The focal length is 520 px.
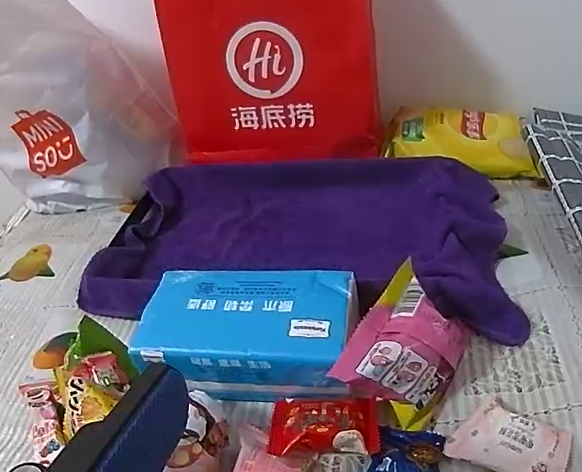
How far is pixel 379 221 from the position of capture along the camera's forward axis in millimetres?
510

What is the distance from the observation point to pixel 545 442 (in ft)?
0.900

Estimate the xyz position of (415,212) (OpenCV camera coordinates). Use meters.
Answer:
(0.121, -0.023, 0.499)

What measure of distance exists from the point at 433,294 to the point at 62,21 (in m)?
0.480

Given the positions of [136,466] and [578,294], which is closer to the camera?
[136,466]

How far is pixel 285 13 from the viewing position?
486mm

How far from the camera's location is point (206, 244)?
52.7 centimetres

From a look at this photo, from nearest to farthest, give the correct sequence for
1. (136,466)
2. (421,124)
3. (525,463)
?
1. (136,466)
2. (525,463)
3. (421,124)

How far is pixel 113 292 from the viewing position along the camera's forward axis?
1.462ft

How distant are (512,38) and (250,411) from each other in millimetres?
527

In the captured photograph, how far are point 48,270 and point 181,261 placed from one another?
0.564 ft

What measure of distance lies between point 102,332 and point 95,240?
229mm

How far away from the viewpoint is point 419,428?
317 millimetres

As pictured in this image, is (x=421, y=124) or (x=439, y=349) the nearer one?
(x=439, y=349)

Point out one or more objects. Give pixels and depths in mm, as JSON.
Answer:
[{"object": "blue tissue box", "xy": [247, 328], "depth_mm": 344}, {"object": "yellow chip bag", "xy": [462, 134], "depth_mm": 563}, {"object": "red paper bag", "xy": [268, 50], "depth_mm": 513}, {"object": "red packet", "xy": [323, 425], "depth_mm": 307}, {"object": "pale pink packet", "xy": [509, 446], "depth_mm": 276}, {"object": "pink pouch", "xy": [407, 353], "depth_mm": 306}]

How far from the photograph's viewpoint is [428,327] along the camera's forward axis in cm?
31.3

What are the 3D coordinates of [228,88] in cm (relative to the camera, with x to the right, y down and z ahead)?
(-7.2, -15.8, 54.9)

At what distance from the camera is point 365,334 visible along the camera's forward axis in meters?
0.321
